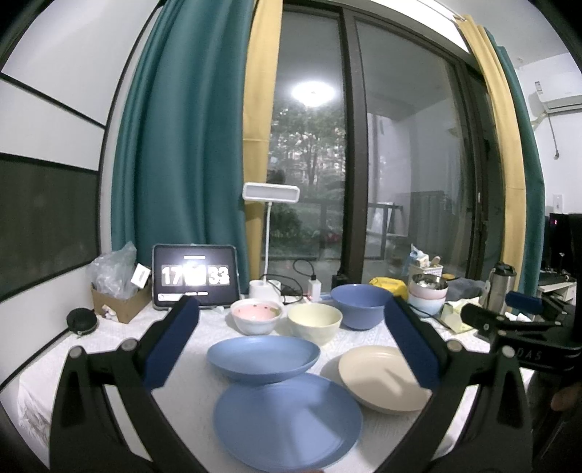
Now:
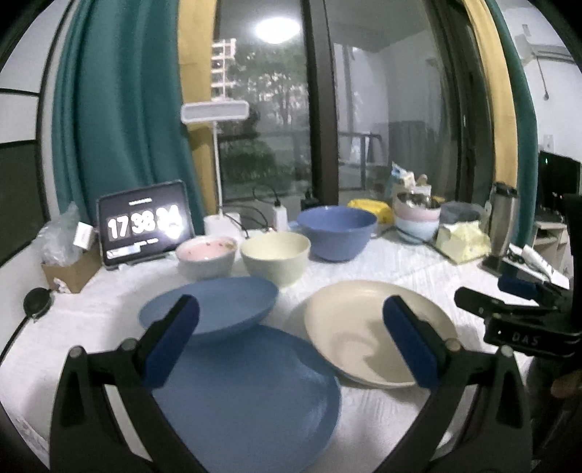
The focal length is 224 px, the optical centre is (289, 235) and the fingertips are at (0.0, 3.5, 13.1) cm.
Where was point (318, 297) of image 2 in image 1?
[347, 355]
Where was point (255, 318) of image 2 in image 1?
[303, 368]
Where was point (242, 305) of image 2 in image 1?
[288, 356]
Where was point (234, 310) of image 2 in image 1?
[282, 361]
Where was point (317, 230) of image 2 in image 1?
[347, 305]
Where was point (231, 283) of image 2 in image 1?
[277, 340]
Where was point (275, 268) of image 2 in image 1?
[314, 333]
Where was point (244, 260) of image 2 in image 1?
[290, 323]
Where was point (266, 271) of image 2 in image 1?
[307, 334]
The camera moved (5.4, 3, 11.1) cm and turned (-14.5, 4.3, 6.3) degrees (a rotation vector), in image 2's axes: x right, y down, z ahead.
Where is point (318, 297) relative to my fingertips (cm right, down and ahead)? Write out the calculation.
Same point in image 1: (347, 355)
Lens distortion: too large to triangulate
Depth ≈ 27.5 cm
Right of the camera ≈ 3.7 cm
Down from the camera ≈ 8.0 cm
Offset = (right, down, depth) − fingertips = (3.7, 8.0, 27.5) − (0.0, 3.5, 13.1) = (3.7, 4.5, 14.4) cm
Between the fingers? no
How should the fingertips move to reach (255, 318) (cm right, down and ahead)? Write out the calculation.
Same point in image 1: (303, 368)
Lens distortion: too large to triangulate
Depth ≈ 21.5 cm
Right of the camera ≈ -3.4 cm
Down from the camera ≈ 8.5 cm
Offset = (right, down, depth) − fingertips = (-3.4, 8.5, 21.5) − (0.0, 3.5, 13.1) = (-3.4, 5.0, 8.4) cm
Between the fingers? no
